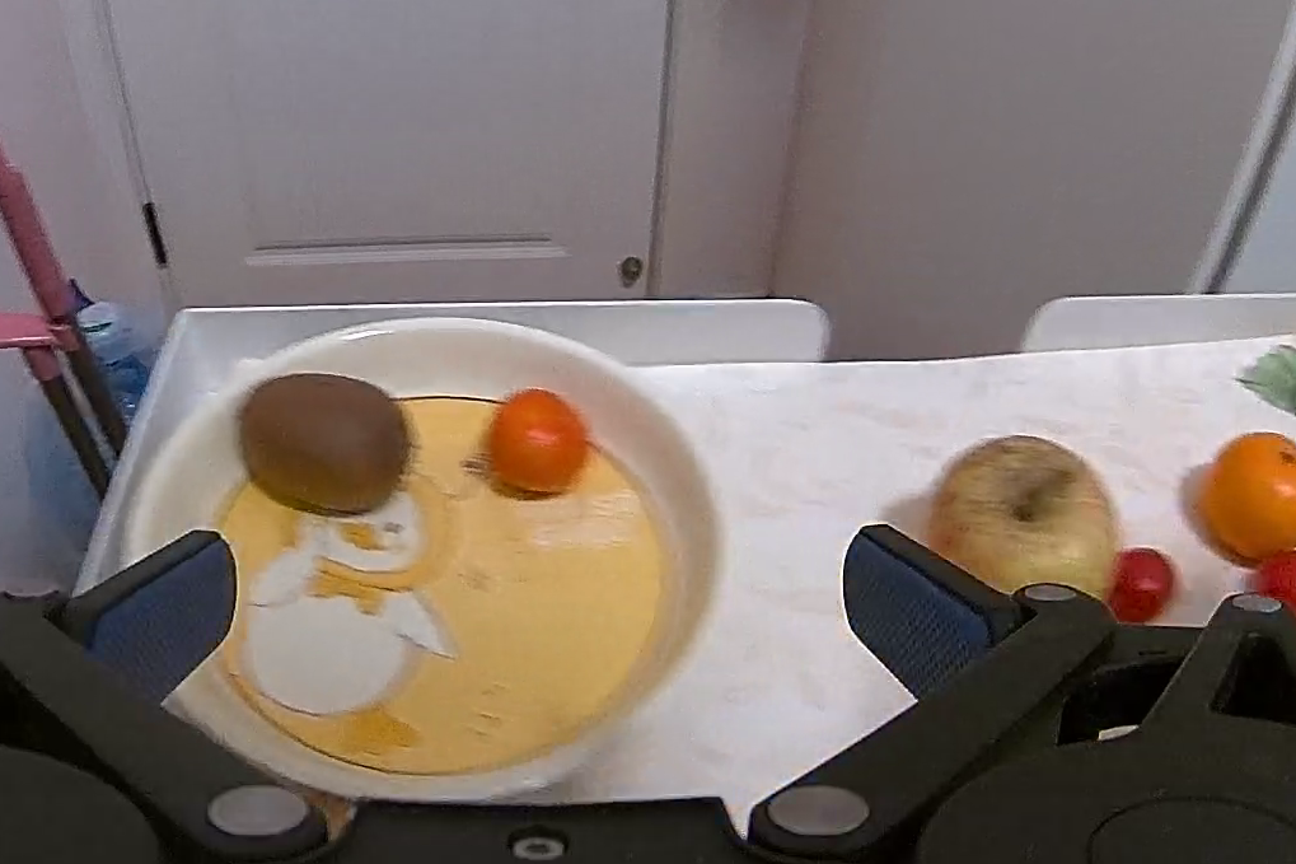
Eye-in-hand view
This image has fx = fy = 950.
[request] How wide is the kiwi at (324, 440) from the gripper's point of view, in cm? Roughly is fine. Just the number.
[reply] 6
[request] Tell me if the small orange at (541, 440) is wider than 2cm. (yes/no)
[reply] yes
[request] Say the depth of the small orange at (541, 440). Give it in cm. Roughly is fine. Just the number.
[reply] 33
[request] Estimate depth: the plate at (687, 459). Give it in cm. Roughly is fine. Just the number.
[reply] 33
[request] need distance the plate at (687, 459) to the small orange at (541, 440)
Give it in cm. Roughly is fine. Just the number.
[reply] 5
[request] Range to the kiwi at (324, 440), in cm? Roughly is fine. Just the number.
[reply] 32
